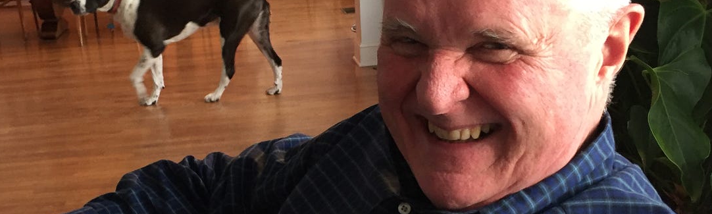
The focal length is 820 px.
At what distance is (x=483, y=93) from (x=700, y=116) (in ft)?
3.98

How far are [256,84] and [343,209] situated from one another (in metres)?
3.14

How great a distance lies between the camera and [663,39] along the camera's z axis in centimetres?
187

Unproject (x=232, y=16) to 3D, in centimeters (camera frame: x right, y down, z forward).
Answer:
(-61, -44, 399)

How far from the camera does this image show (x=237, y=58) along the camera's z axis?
496 cm

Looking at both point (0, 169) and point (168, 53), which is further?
point (168, 53)

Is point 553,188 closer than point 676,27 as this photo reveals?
Yes

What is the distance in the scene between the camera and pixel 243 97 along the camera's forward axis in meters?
4.02

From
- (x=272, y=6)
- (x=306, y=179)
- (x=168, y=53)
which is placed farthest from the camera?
(x=272, y=6)

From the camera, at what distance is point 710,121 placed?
210cm

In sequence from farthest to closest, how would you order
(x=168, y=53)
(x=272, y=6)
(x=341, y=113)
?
(x=272, y=6) > (x=168, y=53) > (x=341, y=113)

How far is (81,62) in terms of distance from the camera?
4970mm

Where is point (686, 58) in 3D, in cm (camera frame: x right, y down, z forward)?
(70, -10, 181)

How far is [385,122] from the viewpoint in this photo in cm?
104

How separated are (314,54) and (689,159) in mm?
3314

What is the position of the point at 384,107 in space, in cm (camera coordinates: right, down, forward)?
(3, 0, 99)

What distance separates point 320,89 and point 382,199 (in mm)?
2985

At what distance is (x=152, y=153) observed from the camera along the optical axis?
10.6ft

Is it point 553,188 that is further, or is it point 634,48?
point 634,48

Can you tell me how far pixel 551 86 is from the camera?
884 millimetres

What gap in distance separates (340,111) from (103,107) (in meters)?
1.17

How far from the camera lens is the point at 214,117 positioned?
144 inches

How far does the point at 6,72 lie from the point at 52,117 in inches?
48.3
